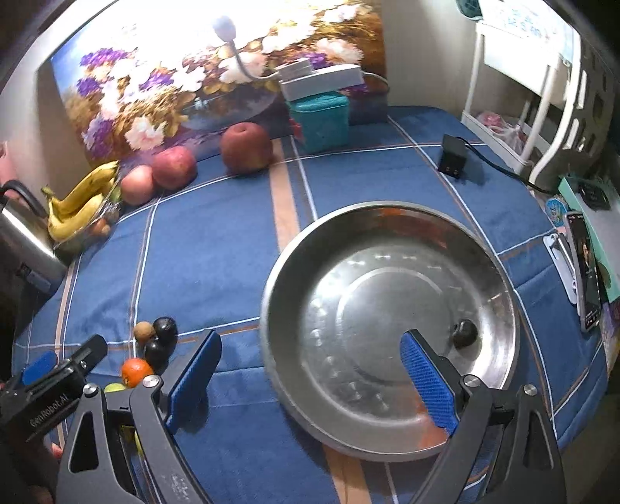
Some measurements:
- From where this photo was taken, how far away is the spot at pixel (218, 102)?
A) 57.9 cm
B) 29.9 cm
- B)
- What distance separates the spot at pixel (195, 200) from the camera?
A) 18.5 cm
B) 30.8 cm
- B)
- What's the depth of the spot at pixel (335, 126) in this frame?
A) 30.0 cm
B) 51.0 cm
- A)
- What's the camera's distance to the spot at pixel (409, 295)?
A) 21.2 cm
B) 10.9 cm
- A)
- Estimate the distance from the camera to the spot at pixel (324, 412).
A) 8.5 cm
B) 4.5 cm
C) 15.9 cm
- C)
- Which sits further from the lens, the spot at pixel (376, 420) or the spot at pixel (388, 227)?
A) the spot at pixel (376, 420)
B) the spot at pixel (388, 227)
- B)
